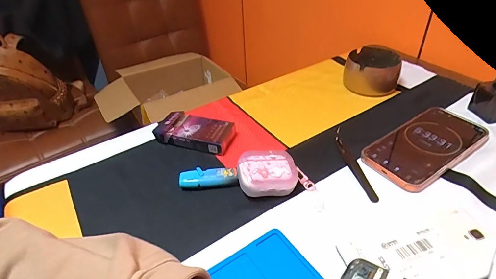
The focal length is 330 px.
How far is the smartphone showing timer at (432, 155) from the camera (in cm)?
41.4
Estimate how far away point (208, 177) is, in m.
0.38
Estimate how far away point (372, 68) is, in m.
0.52
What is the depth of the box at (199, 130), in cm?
44.9
